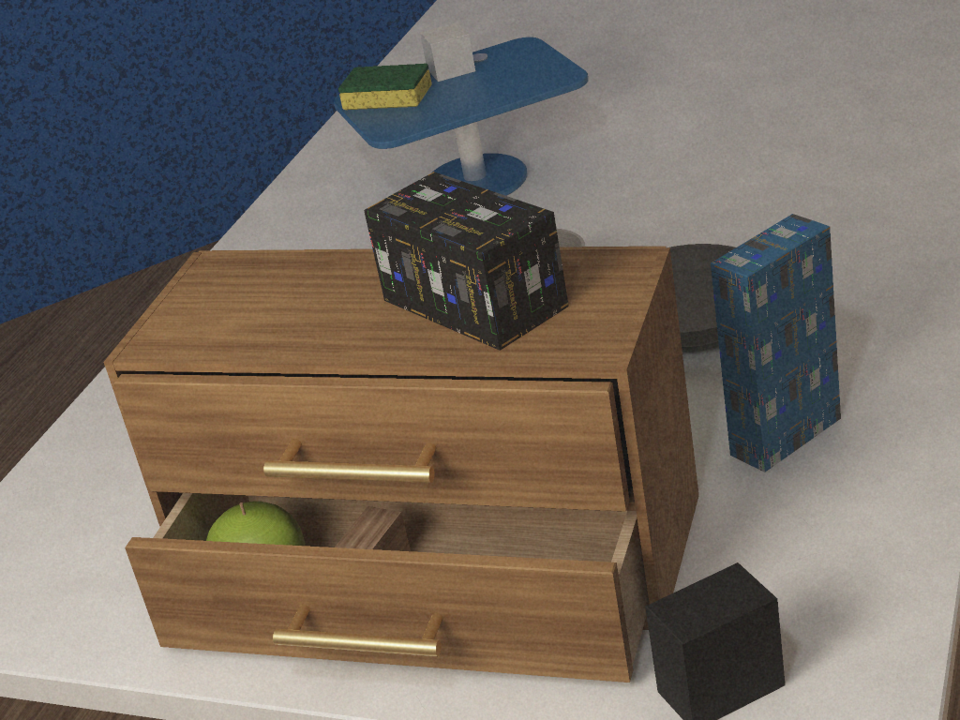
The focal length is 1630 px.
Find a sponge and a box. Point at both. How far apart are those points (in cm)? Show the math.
Sponge: pixel (385, 86), depth ≈ 172.3 cm
Box: pixel (716, 644), depth ≈ 104.1 cm
Gap in the image plane ≈ 53.5 cm
Depth gap = 172.3 - 104.1 = 68.2 cm
Total distance = √(gap in the image plane² + depth gap²) = √(53.5² + 68.2²) = 86.7 cm
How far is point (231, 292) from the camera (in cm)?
121.4
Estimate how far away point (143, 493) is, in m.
1.41
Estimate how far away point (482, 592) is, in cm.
109.3
